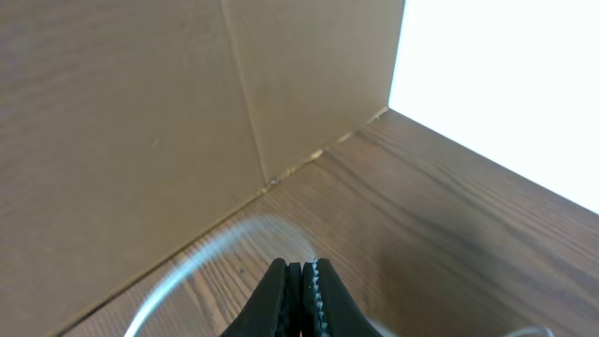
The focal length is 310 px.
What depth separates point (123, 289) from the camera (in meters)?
0.294

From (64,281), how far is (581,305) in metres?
0.443

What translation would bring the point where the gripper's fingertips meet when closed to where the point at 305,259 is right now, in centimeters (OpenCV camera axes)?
(0.5, 5.6, 20.7)

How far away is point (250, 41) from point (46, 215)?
0.202 meters

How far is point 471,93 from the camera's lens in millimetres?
351

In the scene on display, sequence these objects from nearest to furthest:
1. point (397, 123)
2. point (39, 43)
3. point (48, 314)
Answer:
point (39, 43) < point (48, 314) < point (397, 123)

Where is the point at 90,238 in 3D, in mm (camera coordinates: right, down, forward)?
(-175, 57, 249)

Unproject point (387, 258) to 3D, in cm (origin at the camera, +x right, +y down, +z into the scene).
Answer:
(8.5, 8.8, 29.8)

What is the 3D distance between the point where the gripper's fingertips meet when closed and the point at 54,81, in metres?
0.189

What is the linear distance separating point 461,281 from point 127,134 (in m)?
0.311

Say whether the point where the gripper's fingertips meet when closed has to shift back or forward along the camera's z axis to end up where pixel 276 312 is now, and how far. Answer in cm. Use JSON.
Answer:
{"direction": "back", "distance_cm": 3.1}

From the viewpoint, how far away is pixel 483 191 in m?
0.349

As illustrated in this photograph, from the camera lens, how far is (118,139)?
8.75 inches

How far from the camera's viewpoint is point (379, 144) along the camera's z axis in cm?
41.1

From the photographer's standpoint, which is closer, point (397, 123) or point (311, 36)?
point (311, 36)

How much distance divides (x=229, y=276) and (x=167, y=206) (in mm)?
90

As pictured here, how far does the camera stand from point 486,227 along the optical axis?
0.317 meters

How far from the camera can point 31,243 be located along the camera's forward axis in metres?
0.221

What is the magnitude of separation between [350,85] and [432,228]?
190 millimetres

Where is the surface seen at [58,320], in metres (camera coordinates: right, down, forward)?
(-0.218, 0.136, 0.270)

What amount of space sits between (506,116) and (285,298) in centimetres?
35.8

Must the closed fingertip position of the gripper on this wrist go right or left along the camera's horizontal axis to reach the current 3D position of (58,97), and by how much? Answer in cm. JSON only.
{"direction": "left", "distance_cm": 14.8}

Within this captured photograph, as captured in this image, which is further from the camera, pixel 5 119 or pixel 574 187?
pixel 574 187

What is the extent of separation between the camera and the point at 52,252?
0.771 feet

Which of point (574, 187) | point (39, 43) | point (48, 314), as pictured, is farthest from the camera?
point (574, 187)

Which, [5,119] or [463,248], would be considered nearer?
[5,119]

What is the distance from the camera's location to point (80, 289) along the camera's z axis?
0.881 ft
